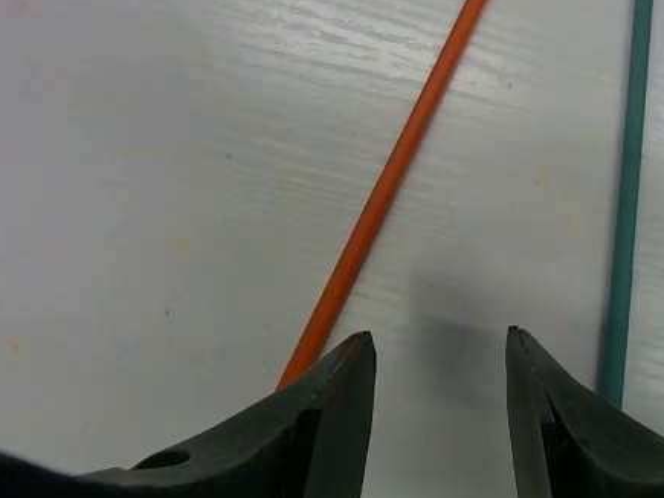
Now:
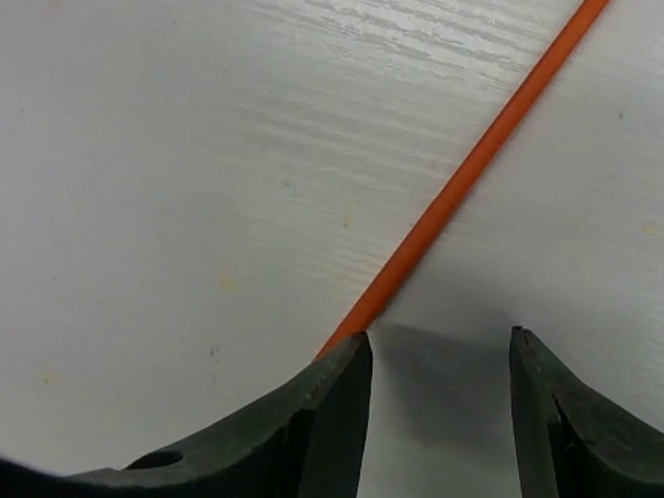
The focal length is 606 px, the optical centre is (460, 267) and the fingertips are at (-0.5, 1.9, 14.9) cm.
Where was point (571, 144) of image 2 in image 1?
[473, 112]
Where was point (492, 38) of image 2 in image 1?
[399, 23]
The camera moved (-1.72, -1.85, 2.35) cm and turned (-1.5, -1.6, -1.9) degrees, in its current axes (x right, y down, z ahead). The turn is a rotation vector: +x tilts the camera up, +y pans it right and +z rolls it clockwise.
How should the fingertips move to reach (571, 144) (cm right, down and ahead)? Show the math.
Match in image 1: (473, 112)
Lens distortion: small
Corrected for the turn = (473, 112) rotated by (1.5, 1.6, 1.9) degrees = (496, 96)
Parallax in x = 496 - 571 = -75 px
Pixels from centre = 496 - 460 = 36 px
Depth = (focal length * move right - pixels from centre * move ahead) / parallax = (606 * (-1.72) - 36 * 2.35) / (-75) = (-1042.32 - 84.6) / (-75) = -1126.92 / (-75) = 15.0 cm
Right of the camera = (x - centre x) * depth / focal length = (571 - 460) * 15.0 / 606 = 2.7 cm
Down from the camera = (y - centre y) * depth / focal length = (144 - 267) * 15.0 / 606 = -3.0 cm
From the fingertips = (right, down, depth) - fingertips = (2.7, -3.0, 15.0) - (-0.5, 1.9, 14.9) = (3.2, -4.9, 0.1) cm
Between the fingers? no
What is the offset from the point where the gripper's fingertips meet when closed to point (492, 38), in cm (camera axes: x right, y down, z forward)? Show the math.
Match in image 1: (399, 23)
Lens distortion: small
Corrected for the turn = (399, 23) rotated by (1.5, 1.6, 1.9) degrees = (424, 3)
Parallax in x = 424 - 492 = -68 px
Pixels from centre = 424 - 460 = -36 px
Depth = (focal length * move right - pixels from centre * move ahead) / parallax = (606 * (-1.72) - (-36) * 2.35) / (-68) = (-1042.32 - (-84.6)) / (-68) = -957.72 / (-68) = 14.1 cm
Right of the camera = (x - centre x) * depth / focal length = (492 - 460) * 14.1 / 606 = 0.7 cm
Down from the camera = (y - centre y) * depth / focal length = (38 - 267) * 14.1 / 606 = -5.3 cm
From the fingertips = (right, down, depth) - fingertips = (0.7, -5.3, 14.1) - (-0.5, 1.9, 14.9) = (1.2, -7.2, -0.8) cm
Between the fingers? no
